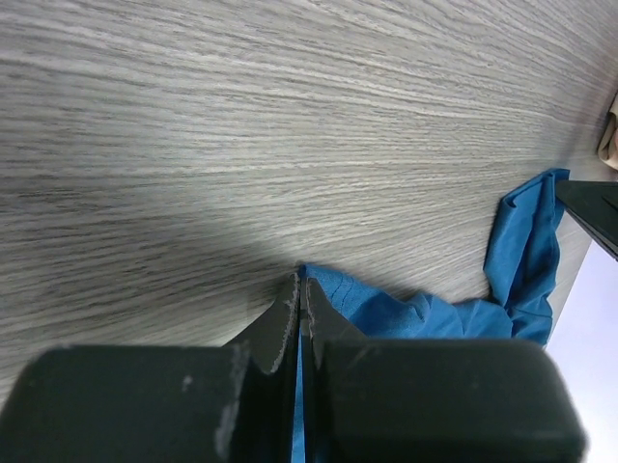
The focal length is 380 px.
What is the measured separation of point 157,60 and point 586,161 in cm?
45.3

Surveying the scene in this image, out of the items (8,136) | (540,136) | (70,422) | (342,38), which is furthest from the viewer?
(540,136)

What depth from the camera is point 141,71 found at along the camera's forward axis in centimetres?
9.0

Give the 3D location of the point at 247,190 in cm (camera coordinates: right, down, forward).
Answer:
(-2.0, -1.4, 12.3)

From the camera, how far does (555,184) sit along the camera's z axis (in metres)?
0.32

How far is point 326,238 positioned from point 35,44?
0.11 m

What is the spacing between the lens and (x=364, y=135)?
0.15 metres

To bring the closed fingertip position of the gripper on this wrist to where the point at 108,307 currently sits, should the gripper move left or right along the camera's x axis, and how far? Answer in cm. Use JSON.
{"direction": "left", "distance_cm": 5.3}

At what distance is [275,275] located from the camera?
0.476 feet

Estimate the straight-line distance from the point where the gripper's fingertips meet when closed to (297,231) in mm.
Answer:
20

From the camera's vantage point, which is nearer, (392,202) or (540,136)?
(392,202)

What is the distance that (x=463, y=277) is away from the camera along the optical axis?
10.89 inches

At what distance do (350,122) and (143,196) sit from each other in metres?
0.08

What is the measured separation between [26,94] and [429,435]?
0.09m

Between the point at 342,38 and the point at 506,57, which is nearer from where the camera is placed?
the point at 342,38

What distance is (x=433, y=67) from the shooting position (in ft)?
0.54

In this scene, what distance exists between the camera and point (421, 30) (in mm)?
152

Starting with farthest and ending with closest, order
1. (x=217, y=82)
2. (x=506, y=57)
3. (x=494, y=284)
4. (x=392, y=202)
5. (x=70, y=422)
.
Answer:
1. (x=494, y=284)
2. (x=506, y=57)
3. (x=392, y=202)
4. (x=217, y=82)
5. (x=70, y=422)

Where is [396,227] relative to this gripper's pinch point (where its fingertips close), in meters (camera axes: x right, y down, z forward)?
(0.047, -0.021, 0.042)

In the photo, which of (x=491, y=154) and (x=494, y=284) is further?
(x=494, y=284)

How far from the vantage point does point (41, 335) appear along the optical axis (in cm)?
9.5

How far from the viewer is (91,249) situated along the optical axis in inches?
3.79

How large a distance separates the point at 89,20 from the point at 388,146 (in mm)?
117

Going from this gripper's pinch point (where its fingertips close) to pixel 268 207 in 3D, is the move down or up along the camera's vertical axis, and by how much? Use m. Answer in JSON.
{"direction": "up", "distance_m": 0.027}

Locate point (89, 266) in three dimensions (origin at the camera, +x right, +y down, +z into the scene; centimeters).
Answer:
(-5.7, 0.9, 9.8)

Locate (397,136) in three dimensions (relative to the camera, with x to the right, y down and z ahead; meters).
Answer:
(0.038, -0.043, 0.165)

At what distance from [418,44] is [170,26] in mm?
104
